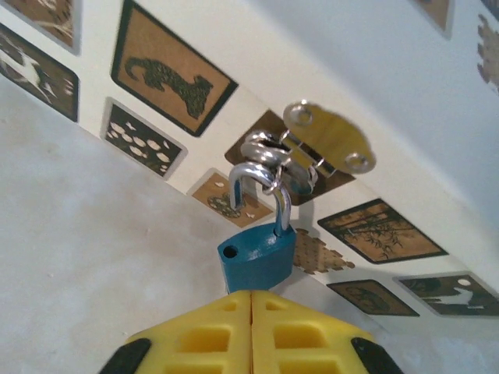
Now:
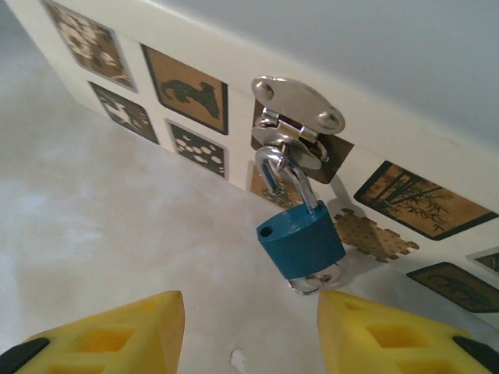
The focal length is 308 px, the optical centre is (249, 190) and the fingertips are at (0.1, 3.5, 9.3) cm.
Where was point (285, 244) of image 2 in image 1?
[250, 266]
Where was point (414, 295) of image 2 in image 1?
[329, 301]
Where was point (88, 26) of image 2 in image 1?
out of view
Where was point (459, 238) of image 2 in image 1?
[398, 264]
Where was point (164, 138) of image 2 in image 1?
[90, 117]
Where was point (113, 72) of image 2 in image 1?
[44, 17]
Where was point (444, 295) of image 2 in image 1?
[350, 301]
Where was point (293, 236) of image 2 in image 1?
[260, 259]
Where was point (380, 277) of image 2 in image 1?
[305, 287]
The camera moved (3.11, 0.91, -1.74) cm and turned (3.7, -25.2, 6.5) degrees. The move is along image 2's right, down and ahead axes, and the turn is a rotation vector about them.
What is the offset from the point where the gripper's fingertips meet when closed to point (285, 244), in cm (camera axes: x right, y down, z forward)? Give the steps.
Same point in image 1: (250, 266)
Lens distortion: small
Without the rotation = (250, 266) rotated by (-3.7, 25.2, -6.5) degrees = (408, 289)
Shift in x = 408 − 285 = 123 px
Pixels from centre = 408 − 249 = 159 px
Depth = (focal length × move right − pixels from centre × move ahead) ÷ shift = (308 × 3.11 − 159 × (-1.74)) ÷ 123 = (957.88 − (-276.66)) ÷ 123 = 1234.54 ÷ 123 = 10.0 cm
Right of the camera = (x − centre x) × depth ÷ focal length = (285 − 249) × 10.0 ÷ 308 = 1.2 cm
Down from the camera = (y − centre y) × depth ÷ focal length = (244 − 190) × 10.0 ÷ 308 = 1.8 cm
From the fingertips = (right, down, depth) − fingertips = (1.2, 1.8, 10.0) − (0.1, 3.5, 9.3) = (1.1, -1.7, 0.7) cm
Would the fingertips close on that exact spot? maybe
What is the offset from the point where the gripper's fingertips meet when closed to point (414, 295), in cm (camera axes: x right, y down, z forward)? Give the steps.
Same point in image 1: (329, 301)
Lens distortion: small
Without the rotation = (329, 301) rotated by (-3.7, 25.2, -6.5) degrees = (530, 337)
Shift in x = 530 − 414 = 116 px
Pixels from centre = 530 − 249 = 281 px
Depth = (focal length × move right − pixels from centre × move ahead) ÷ shift = (308 × 3.11 − 281 × (-1.74)) ÷ 116 = (957.88 − (-488.94)) ÷ 116 = 1446.82 ÷ 116 = 12.5 cm
Right of the camera = (x − centre x) × depth ÷ focal length = (414 − 249) × 12.5 ÷ 308 = 6.7 cm
Down from the camera = (y − centre y) × depth ÷ focal length = (295 − 190) × 12.5 ÷ 308 = 4.3 cm
From the fingertips = (right, down, depth) − fingertips = (6.7, 4.3, 12.5) − (0.1, 3.5, 9.3) = (6.6, 0.8, 3.2) cm
Would the fingertips close on that exact spot? no
